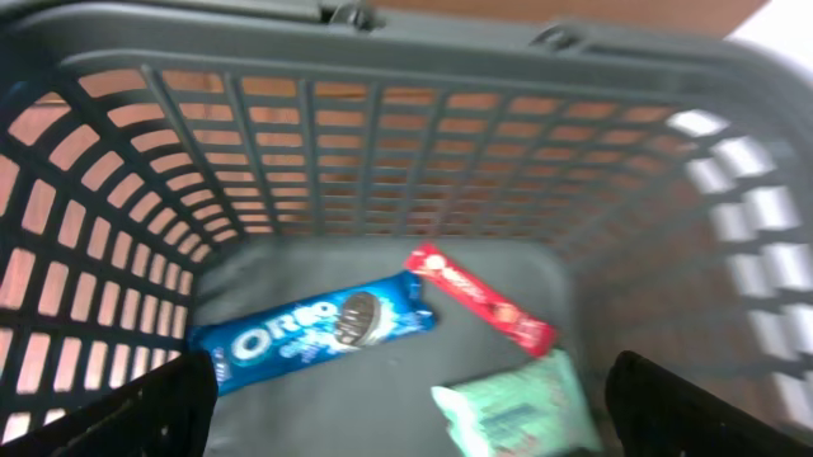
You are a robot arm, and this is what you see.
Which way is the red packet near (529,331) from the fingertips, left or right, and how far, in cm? Best guess: 11.5 cm right.
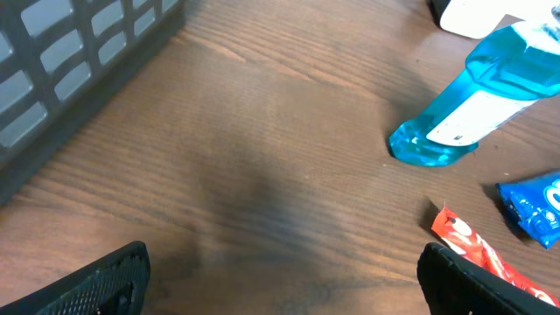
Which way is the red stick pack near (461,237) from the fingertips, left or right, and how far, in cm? Best guess: 13.7 cm right.
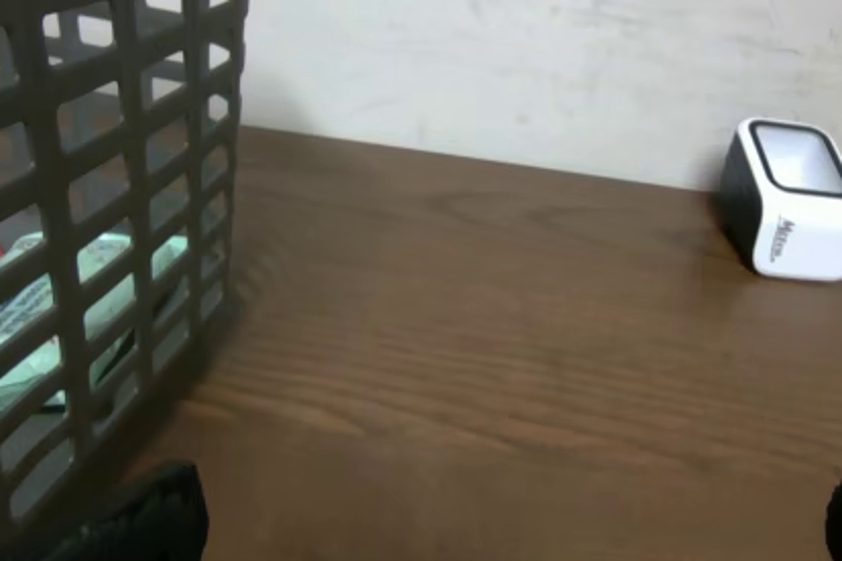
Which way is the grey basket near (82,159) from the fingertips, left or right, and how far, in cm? Best guess: 11.4 cm left.
